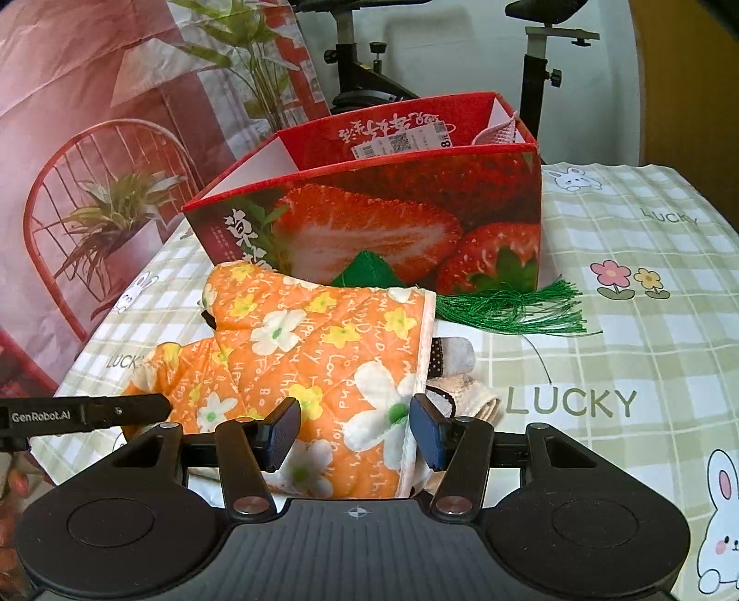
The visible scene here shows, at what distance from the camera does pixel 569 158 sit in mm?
960

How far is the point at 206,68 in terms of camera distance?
592mm

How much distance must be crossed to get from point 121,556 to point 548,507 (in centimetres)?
7.5

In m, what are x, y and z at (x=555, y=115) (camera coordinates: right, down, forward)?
(0.702, -0.718, 0.879)

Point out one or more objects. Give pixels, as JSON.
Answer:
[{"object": "dark dotted band", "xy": [436, 359]}]

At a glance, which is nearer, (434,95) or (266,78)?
(266,78)

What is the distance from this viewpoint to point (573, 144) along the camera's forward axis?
91.3 centimetres

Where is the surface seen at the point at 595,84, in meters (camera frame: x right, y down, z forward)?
(0.794, -0.782, 0.708)

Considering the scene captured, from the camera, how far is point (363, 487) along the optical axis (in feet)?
0.43

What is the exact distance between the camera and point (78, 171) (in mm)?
446

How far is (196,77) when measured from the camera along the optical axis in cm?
58.1

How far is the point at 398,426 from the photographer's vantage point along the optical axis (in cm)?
14.0

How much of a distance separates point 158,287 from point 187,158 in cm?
35.6

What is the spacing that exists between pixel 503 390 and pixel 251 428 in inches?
6.70

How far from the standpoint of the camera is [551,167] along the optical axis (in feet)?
1.38

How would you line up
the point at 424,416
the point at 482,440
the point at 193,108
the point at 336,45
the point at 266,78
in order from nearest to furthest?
1. the point at 482,440
2. the point at 424,416
3. the point at 193,108
4. the point at 266,78
5. the point at 336,45

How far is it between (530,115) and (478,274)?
2.647ft
